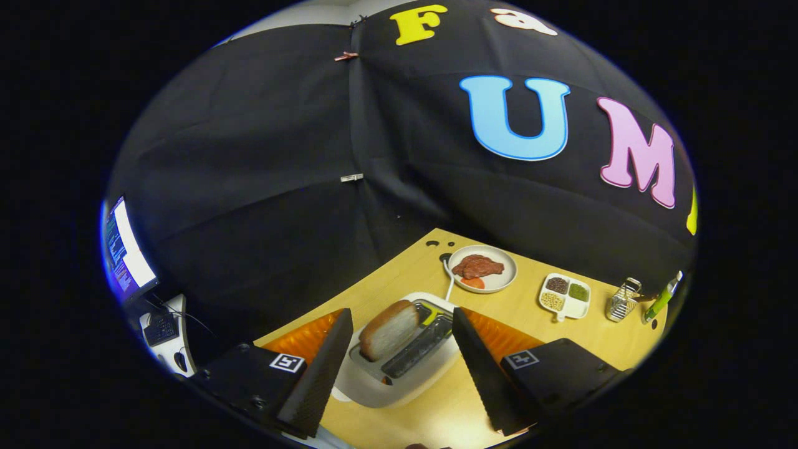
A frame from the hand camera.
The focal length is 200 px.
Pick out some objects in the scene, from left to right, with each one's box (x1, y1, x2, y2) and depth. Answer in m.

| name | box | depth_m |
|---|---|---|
| bread loaf | [359, 300, 419, 362] | 0.203 |
| white round plate | [448, 245, 517, 294] | 0.518 |
| blue letter U | [459, 75, 570, 160] | 0.483 |
| brown meat steak | [463, 258, 504, 279] | 0.551 |

